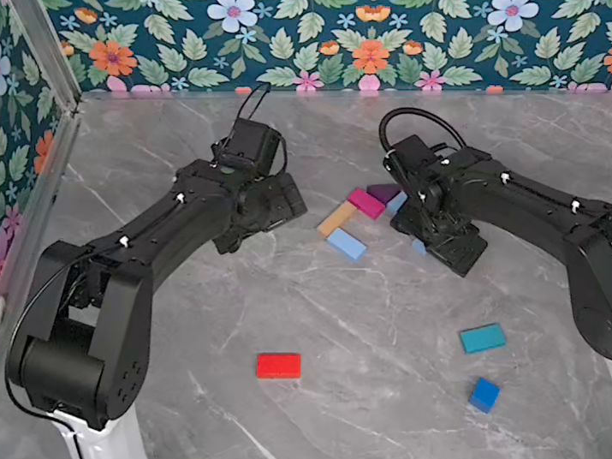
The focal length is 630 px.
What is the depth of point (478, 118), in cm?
119.6
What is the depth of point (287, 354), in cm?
90.3
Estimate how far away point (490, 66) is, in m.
1.218
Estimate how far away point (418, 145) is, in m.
0.828
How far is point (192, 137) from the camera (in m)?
1.175
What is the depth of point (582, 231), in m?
0.580
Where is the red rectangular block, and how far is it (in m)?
(267, 366), 0.903 m
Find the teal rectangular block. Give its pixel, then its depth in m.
(485, 337), 0.919 m
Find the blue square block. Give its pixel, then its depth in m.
(484, 393), 0.860 m
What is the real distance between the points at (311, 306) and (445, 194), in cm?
32.6
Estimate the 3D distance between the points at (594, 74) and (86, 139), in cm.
98.3
